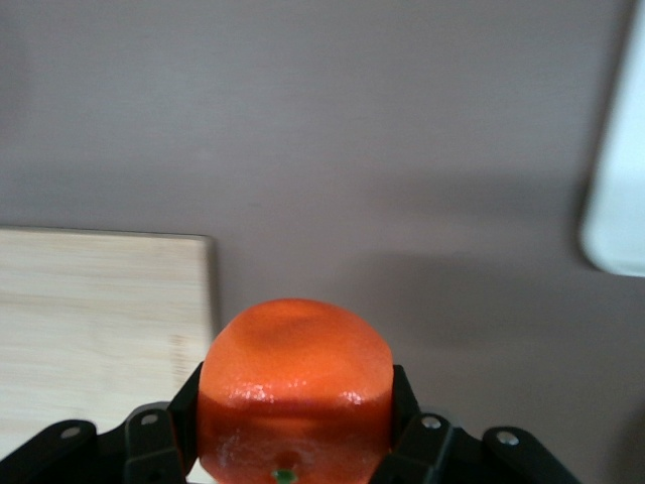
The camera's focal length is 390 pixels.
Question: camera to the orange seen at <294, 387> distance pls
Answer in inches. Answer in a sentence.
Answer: In camera coordinates, the orange seen at <294, 387> has a depth of 4.9 inches.

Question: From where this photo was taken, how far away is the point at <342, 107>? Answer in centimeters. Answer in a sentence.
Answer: From the lens, the point at <342, 107> is about 28.7 centimeters away.

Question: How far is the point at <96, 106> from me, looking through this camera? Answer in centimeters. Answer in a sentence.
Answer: The distance from the camera to the point at <96, 106> is 30.2 centimeters.

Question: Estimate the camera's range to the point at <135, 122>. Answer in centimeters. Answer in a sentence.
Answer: Measured from the camera, the point at <135, 122> is 30.2 centimeters away.

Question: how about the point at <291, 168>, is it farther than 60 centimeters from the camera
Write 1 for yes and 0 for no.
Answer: 0

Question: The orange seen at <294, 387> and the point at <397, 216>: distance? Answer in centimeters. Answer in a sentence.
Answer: distance from the orange seen at <294, 387> to the point at <397, 216> is roughly 20.3 centimeters

